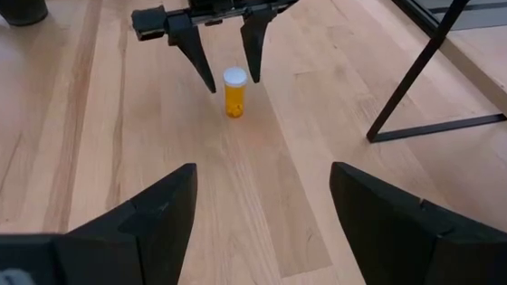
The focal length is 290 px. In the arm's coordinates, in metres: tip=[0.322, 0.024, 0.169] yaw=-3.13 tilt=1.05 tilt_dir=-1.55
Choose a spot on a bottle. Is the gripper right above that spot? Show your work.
Bottle: at (234, 95)
Where the gripper would land: (249, 282)
Offset right in the picture ≈ -0.014 m
Offset up in the picture ≈ 0.182 m
Picture right, in the arm's axes = (cos(yaw), sin(yaw)) = (cos(-3.13), sin(-3.13)) = (-1.000, -0.012)
Picture up, in the arm's axes = (-sin(yaw), cos(yaw)) = (0.012, -1.000)
Move = offset right × picture right + offset up × picture up = -0.014 × (-1.000, -0.012) + 0.182 × (0.012, -1.000) = (0.016, -0.182) m
Target = tip + move = (0.322, 0.024) + (0.016, -0.182) = (0.338, -0.158) m
Distance to move = √(0.016² + (-0.182)²) = 0.183 m
Lined up (within 0.02 m)? 0.183 ≥ 0.02, so no
